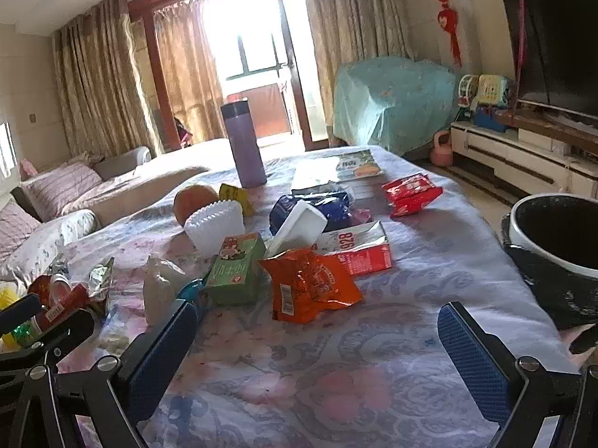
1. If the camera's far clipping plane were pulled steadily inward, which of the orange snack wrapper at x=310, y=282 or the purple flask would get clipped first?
The purple flask.
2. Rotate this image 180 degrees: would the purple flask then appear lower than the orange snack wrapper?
Yes.
